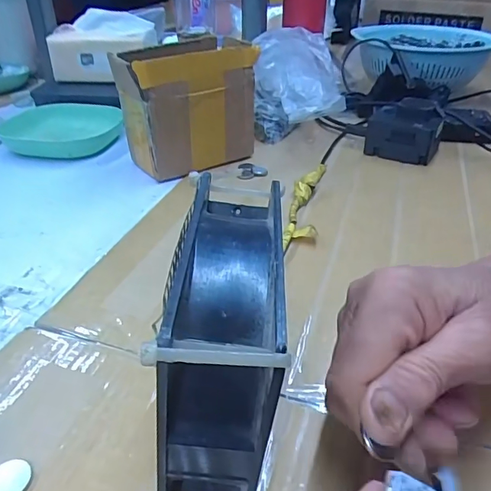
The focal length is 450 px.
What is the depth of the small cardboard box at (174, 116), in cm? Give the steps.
Opposite edges: (107, 56), (258, 56)
True span: about 16.5 cm
Span in the image = 258 - 107 = 151 px
Depth = focal length * true span / span in the image = 450 * 16.5 / 151 = 49.2 cm
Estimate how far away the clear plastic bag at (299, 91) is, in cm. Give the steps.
Opposite edges: (278, 28), (278, 141)
True span: about 14.4 cm
Span in the image = 141 - 28 = 113 px
Depth = focal length * true span / span in the image = 450 * 14.4 / 113 = 57.3 cm
